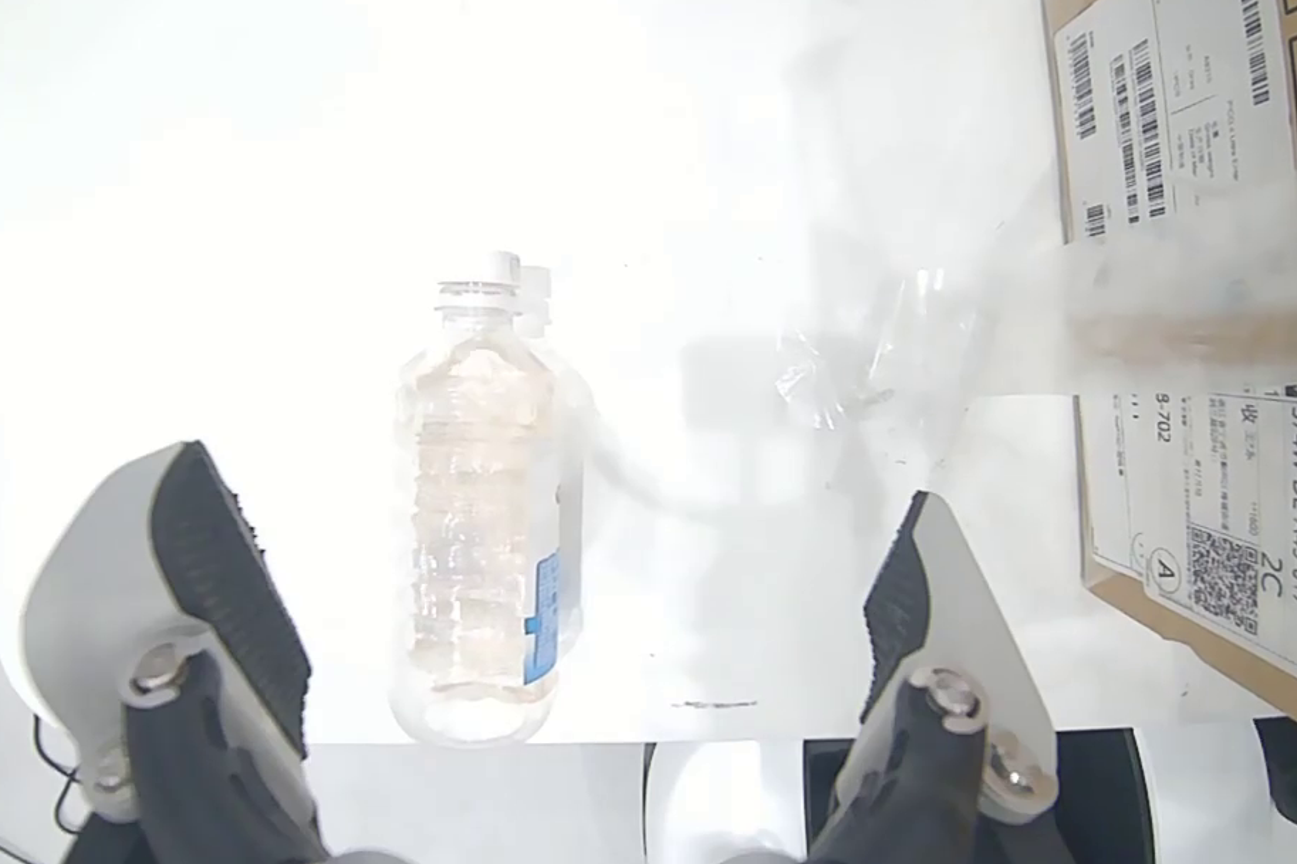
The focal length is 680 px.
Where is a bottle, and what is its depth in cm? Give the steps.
Location: (478, 404)
Edges: (474, 744), (481, 258)
Apparent span = sqrt((481 - 474)**2 + (744 - 258)**2) = 486 px
Actual span ~ 17.3 cm
Depth = focal length * actual span / apparent span = 680 * 17.3 / 486 = 24.2 cm
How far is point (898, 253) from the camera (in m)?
0.258
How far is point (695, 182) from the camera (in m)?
0.261
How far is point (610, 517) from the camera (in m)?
0.291
